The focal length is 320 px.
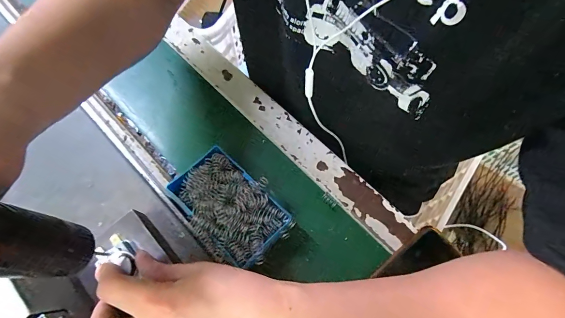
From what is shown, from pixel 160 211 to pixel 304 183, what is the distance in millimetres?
153

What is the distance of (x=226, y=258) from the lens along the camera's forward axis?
0.955 ft

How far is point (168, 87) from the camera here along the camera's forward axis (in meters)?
0.396

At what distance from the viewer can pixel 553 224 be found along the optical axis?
0.692ft

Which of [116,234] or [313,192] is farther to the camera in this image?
[313,192]

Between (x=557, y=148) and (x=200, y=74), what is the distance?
0.358 metres

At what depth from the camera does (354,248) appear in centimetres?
32.7

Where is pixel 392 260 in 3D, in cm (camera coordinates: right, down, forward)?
(10.7, 9.8, 30.8)

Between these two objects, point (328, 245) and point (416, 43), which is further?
point (328, 245)

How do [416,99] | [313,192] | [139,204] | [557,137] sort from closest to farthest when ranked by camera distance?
[557,137] → [416,99] → [139,204] → [313,192]

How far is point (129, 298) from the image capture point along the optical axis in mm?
201

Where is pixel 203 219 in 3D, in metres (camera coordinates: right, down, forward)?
(-0.074, 0.057, 0.296)

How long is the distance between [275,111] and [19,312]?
28.4 cm

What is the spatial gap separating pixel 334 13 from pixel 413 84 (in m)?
0.089

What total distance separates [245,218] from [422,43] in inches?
8.14

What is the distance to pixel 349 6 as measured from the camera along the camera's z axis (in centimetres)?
24.5

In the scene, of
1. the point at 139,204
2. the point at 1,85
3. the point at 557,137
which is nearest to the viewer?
the point at 1,85

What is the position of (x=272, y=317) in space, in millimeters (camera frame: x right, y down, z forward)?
(-7, 102, 205)

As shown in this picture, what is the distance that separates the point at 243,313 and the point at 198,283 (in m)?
0.036

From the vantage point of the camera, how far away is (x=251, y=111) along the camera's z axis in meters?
0.381

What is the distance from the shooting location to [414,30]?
21.5cm

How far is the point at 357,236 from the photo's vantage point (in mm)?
332

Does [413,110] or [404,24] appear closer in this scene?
[404,24]
